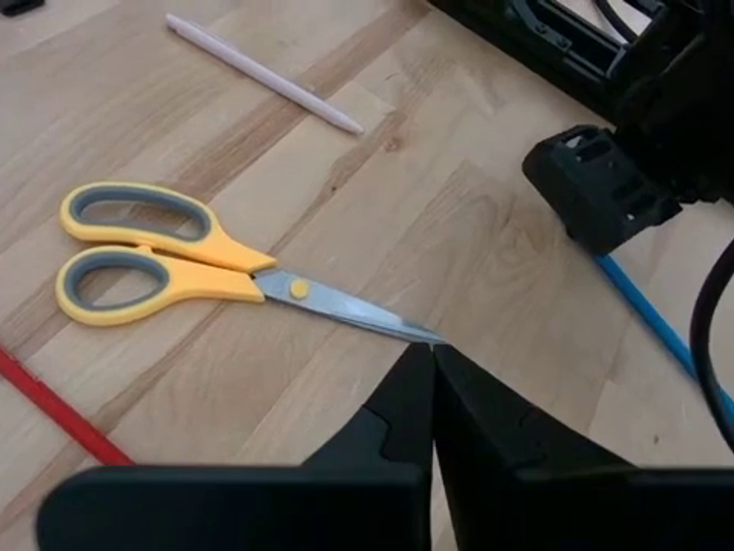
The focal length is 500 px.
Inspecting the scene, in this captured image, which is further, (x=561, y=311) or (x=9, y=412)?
(x=561, y=311)

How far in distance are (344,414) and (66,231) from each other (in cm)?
15.7

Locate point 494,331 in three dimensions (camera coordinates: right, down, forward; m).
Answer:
(0.070, 0.031, 0.269)

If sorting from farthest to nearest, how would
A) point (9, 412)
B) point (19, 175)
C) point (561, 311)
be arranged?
1. point (561, 311)
2. point (19, 175)
3. point (9, 412)

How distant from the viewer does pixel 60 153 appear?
25.6 centimetres

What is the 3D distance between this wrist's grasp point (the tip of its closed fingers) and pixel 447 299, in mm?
166

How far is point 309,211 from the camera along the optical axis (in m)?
0.276

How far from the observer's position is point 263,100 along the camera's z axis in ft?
1.004

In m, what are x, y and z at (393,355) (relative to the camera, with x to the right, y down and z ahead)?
(0.014, 0.040, 0.249)

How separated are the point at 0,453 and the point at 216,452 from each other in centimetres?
7.9

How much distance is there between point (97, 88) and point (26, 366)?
161 mm

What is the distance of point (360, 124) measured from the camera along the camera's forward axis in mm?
316

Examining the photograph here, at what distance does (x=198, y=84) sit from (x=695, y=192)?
276 mm

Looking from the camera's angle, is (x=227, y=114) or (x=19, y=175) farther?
(x=227, y=114)

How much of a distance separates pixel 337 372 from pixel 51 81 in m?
0.224

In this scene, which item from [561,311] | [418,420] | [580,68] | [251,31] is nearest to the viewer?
[418,420]

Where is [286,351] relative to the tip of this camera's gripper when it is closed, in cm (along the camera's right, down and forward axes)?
(-5.1, 1.7, 12.7)

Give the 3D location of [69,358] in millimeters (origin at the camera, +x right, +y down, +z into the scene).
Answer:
(-126, 35, 212)

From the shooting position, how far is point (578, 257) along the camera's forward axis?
0.309 m

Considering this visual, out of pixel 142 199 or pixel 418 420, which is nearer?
pixel 418 420

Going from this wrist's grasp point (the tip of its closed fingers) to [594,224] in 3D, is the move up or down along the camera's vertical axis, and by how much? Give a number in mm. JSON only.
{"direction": "up", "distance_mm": 39}

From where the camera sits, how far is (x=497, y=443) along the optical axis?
6.3 cm

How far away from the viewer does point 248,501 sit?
0.035 metres

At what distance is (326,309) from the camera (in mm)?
246

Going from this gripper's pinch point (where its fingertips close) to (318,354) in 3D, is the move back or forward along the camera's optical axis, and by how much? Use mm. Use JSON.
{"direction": "forward", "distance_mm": 131}

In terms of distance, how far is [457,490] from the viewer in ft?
0.272

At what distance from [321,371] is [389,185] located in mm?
123
